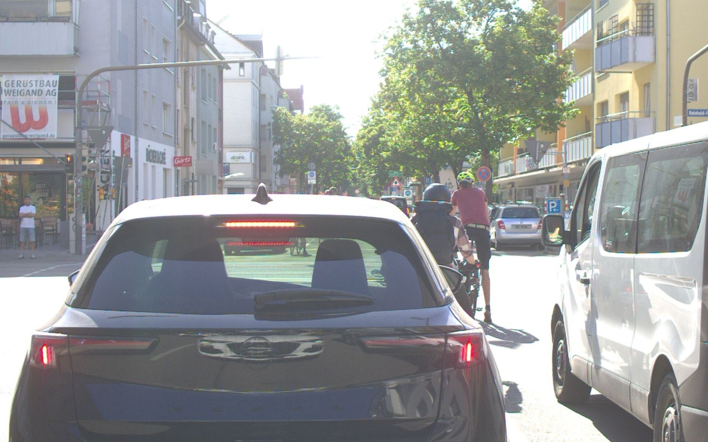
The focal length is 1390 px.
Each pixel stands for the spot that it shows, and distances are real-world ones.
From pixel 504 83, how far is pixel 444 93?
20.2ft

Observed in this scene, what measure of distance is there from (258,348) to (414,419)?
0.57m

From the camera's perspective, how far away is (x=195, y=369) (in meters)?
4.53

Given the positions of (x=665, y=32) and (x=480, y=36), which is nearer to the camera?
(x=665, y=32)

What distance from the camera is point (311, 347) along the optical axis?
4.55 m

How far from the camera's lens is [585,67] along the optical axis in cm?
6523

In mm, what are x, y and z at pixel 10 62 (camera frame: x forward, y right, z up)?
(46893, -11607, 5351)

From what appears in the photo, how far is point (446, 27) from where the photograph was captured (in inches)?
2172

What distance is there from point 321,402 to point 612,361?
177 inches

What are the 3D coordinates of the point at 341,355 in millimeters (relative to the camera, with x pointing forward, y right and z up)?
(4527, -42, -437)

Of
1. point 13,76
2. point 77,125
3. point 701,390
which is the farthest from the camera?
point 13,76

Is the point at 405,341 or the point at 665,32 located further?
the point at 665,32

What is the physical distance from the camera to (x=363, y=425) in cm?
457

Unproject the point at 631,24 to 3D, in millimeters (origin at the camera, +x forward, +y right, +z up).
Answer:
(54568, 10929, 7692)

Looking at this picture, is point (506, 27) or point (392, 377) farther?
point (506, 27)

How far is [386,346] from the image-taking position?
4675 mm

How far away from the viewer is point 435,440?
4568 mm

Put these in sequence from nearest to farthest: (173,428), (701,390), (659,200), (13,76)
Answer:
1. (173,428)
2. (701,390)
3. (659,200)
4. (13,76)

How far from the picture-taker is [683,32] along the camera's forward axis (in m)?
46.7

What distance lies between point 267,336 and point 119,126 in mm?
43235

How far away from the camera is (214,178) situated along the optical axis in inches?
3027

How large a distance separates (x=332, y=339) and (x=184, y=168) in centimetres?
5845

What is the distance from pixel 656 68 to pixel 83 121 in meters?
20.1
